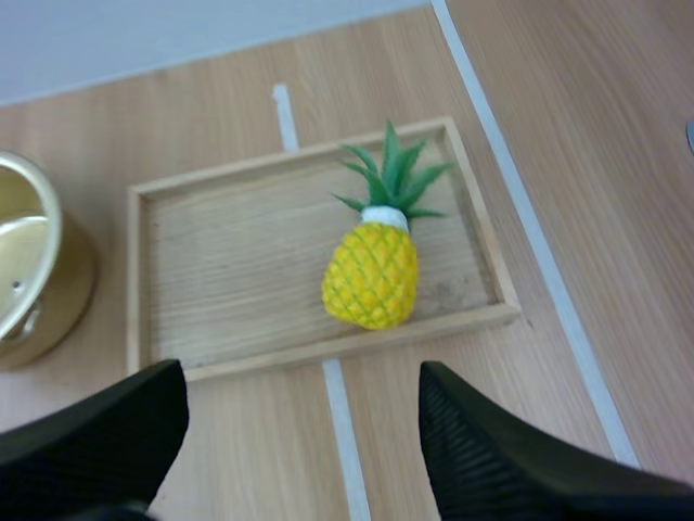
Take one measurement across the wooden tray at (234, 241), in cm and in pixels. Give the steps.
Physical size: about 14.8 cm
Edges: (284, 154), (327, 355)
Size in the image = sqrt((327 - 284)^2 + (355 - 154)^2) = 206 px
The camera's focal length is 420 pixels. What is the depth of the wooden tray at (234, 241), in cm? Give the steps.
Distance from the camera = focal length * physical size / size in the image = 420 * 14.8 / 206 = 30.2 cm
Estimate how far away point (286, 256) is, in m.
0.293
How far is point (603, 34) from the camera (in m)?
0.334
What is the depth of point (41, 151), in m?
0.348
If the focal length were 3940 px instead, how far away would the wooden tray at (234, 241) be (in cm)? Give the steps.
Distance from the camera = focal length * physical size / size in the image = 3940 * 14.8 / 206 = 283.1 cm
